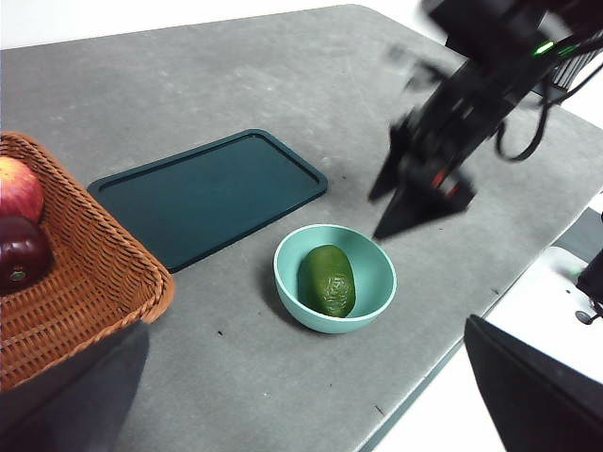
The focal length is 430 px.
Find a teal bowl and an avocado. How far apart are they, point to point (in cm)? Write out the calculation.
Teal bowl: at (373, 270), depth ≈ 44.5 cm
Avocado: at (325, 277), depth ≈ 41.8 cm
Offset in the image plane ≈ 5.1 cm
Depth offset = 44.5 − 41.8 = 2.7 cm
Total distance = √(offset in the image plane² + depth offset²) = √(5.1² + 2.7²) = 5.8 cm
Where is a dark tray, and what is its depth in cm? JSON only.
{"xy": [189, 202], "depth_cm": 51.3}
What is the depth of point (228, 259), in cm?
46.8
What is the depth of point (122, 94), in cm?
65.9
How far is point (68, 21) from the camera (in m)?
0.73
